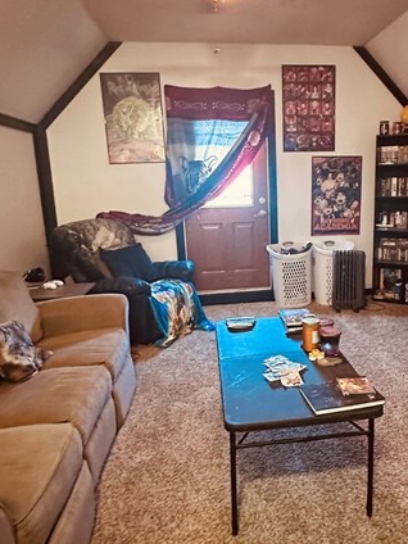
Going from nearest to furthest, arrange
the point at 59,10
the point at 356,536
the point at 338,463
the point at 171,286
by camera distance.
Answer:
1. the point at 356,536
2. the point at 338,463
3. the point at 59,10
4. the point at 171,286

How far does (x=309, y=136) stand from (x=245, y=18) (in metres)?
1.35

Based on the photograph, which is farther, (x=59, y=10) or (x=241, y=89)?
(x=241, y=89)

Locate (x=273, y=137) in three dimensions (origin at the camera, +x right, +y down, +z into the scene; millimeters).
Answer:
(785, -1426, 4429)

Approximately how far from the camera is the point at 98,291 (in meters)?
3.49

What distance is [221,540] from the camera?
1.68 meters

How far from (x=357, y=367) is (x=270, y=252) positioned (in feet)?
5.70

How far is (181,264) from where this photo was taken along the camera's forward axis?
4196 mm

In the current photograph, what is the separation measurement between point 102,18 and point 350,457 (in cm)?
374

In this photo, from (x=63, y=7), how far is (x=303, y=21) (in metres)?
1.91

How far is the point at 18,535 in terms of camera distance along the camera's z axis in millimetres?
1327

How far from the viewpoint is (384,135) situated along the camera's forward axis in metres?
4.17

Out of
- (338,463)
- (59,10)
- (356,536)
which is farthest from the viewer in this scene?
(59,10)

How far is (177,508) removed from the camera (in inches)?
73.9

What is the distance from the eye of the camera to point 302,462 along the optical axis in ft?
6.75

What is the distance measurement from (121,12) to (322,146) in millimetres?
2259

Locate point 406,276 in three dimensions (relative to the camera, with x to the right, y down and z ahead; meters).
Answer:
(2.29, 0.05, 4.42)

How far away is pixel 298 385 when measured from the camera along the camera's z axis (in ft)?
6.07

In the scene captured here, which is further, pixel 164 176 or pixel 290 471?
pixel 164 176

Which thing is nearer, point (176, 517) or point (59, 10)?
point (176, 517)

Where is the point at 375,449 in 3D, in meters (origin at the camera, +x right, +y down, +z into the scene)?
(0.90, 0.92, 2.07)

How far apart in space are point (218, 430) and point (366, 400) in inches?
39.9

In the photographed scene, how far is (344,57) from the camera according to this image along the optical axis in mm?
4260
